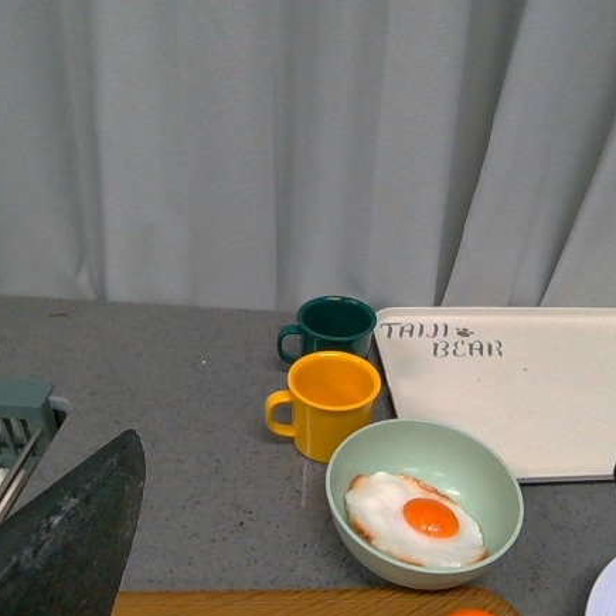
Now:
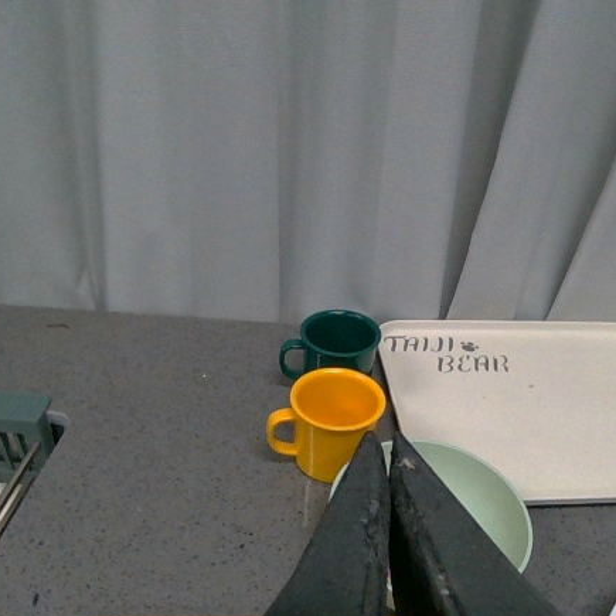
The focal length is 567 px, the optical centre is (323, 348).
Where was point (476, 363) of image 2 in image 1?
[471, 348]
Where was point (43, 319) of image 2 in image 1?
[44, 309]
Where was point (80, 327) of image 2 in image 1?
[80, 317]
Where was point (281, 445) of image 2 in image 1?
[279, 427]
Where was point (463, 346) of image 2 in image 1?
[458, 332]
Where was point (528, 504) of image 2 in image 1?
[521, 482]
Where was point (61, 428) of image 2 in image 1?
[63, 413]
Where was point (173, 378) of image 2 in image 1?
[173, 365]
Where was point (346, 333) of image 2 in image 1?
[342, 318]
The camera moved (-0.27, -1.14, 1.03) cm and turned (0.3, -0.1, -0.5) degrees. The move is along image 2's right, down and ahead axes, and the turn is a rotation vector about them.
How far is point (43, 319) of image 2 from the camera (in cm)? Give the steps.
Same point in image 1: (44, 309)
Lens distortion: small
Without the rotation = (44, 309) rotated by (-0.3, 0.1, 0.5) degrees = (46, 310)
Shift in y = 310 - 319 = -9 px, too small to triangulate
Estimated depth ~ 65.5 cm
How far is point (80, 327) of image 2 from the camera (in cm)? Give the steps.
Same point in image 1: (80, 317)
Lens distortion: small
Without the rotation = (80, 317) rotated by (-0.3, 0.1, 0.5) degrees = (82, 318)
Shift in y = 318 - 327 = -9 px, too small to triangulate
Estimated depth ~ 64.5 cm
